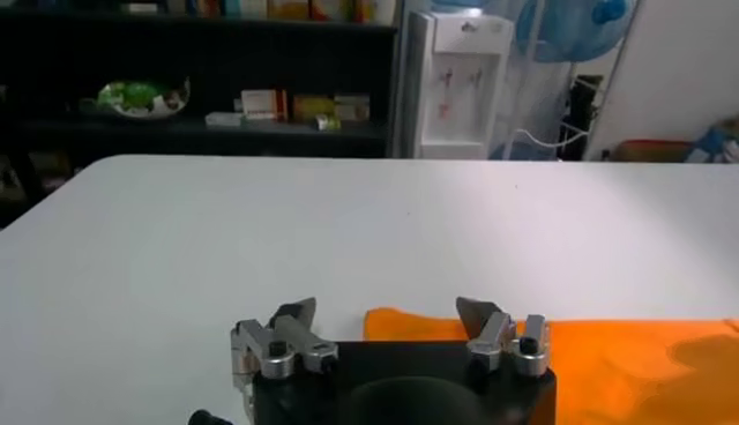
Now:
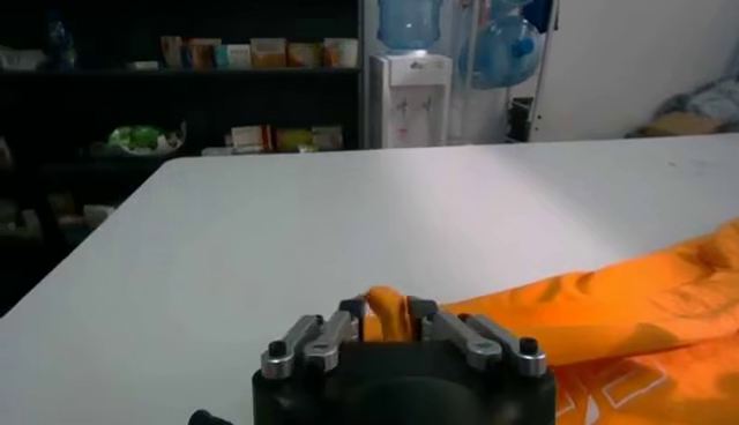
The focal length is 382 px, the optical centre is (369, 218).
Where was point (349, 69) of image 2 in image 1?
[384, 28]
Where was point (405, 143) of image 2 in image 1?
[446, 125]
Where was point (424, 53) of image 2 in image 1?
[479, 13]
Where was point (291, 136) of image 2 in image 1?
[310, 105]
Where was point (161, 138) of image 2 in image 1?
[157, 98]
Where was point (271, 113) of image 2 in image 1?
[289, 75]
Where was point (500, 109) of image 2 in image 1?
[561, 88]
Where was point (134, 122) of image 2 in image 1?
[130, 77]
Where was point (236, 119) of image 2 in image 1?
[247, 80]
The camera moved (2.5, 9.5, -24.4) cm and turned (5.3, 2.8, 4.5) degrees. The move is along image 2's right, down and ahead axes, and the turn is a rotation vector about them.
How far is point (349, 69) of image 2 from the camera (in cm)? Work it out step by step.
Match in image 1: (384, 28)
Lens distortion: small
With the camera's turn undone = (384, 28) rotated by (-5.3, -2.8, -4.5) degrees = (352, 70)
Parallax in x = 352 − 349 = 3 px, too small to triangulate
Estimated depth ≈ 156.1 cm
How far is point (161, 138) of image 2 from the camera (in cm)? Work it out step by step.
Match in image 1: (157, 98)
Lens distortion: small
With the camera's turn undone = (157, 98) rotated by (-5.3, -2.8, -4.5) degrees = (130, 151)
Parallax in x = 130 − 161 = -31 px
Pixels from centre = 130 − 369 = -239 px
Depth = (focal length × move right − pixels from centre × move ahead) ÷ parallax = (382 × 2.5 − (-239) × (-24.4)) ÷ (-31) = (955 − 5831.6) ÷ (-31) = -4876.6 ÷ (-31) = 157.3 cm
